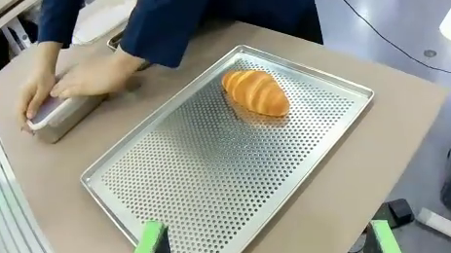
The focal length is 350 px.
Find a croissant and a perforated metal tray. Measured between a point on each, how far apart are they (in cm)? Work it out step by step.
Croissant: at (253, 89), depth ≈ 54.7 cm
Perforated metal tray: at (210, 168), depth ≈ 50.8 cm
Gap in the image plane ≈ 13.5 cm
Depth gap = 54.7 − 50.8 = 3.9 cm
Total distance = √(gap in the image plane² + depth gap²) = √(13.5² + 3.9²) = 14.1 cm
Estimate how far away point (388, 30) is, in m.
2.210
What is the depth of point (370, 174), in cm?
45.4
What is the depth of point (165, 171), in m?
0.519
